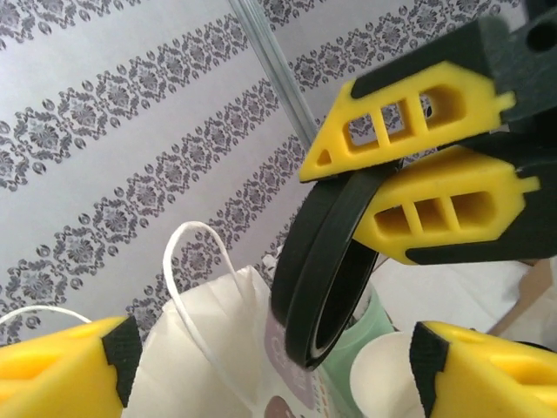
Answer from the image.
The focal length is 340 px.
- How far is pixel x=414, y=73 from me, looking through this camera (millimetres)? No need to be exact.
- 88mm
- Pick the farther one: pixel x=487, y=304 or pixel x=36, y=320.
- Pixel x=487, y=304
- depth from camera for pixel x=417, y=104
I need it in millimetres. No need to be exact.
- 91mm
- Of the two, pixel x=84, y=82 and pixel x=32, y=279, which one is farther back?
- Pixel x=84, y=82
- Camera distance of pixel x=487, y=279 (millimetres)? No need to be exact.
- 481mm
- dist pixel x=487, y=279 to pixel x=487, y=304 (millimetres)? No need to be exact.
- 45mm
